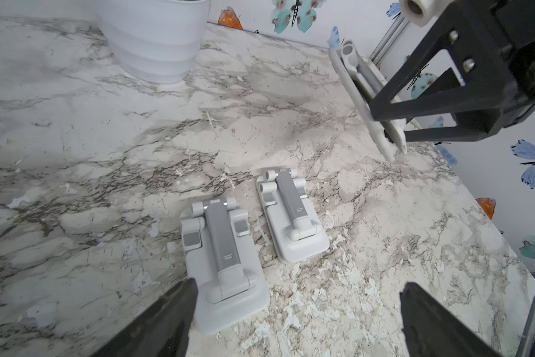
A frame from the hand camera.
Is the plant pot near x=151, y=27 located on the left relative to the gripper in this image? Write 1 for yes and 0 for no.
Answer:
1
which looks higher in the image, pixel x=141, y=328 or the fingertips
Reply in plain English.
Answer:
The fingertips are higher in the image.
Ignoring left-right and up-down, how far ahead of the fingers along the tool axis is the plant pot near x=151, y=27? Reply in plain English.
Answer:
Approximately 20.4 cm.
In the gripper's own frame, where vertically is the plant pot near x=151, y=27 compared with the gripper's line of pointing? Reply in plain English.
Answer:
Approximately 10.8 cm up.
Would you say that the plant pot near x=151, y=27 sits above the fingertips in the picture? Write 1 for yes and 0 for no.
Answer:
1.
